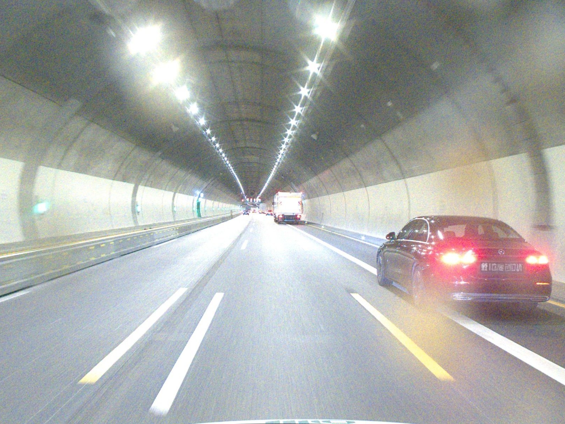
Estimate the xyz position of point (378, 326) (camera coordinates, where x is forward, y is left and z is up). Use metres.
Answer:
(7.74, -1.30, -1.47)

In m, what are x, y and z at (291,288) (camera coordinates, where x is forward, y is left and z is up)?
(11.13, -0.17, -1.43)

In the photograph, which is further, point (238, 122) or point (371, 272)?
point (238, 122)

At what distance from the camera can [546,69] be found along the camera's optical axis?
39.7 ft

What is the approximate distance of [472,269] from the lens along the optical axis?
752 centimetres

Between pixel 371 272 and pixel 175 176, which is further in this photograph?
pixel 175 176

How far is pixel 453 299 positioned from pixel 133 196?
38.3 meters

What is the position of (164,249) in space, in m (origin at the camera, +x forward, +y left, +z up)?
(21.03, 4.37, -1.34)

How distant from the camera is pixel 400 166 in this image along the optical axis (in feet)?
89.4

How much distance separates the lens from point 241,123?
4596cm

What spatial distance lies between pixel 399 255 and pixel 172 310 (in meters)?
4.47

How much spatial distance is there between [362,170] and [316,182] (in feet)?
85.2

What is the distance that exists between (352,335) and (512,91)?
30.7ft

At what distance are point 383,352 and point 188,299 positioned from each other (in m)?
4.39

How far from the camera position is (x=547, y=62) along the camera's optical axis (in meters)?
12.0

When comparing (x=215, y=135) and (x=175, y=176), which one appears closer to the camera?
(x=215, y=135)

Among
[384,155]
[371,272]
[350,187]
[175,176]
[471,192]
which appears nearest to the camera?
[371,272]

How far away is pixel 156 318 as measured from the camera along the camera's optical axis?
26.3 ft

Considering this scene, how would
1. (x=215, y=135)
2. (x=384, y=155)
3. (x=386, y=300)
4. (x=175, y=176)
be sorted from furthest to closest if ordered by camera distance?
(x=175, y=176) > (x=215, y=135) > (x=384, y=155) > (x=386, y=300)

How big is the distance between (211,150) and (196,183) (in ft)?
60.0

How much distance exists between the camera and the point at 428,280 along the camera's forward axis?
28.9ft

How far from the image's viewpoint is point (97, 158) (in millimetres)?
31330

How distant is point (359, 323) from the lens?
791 cm
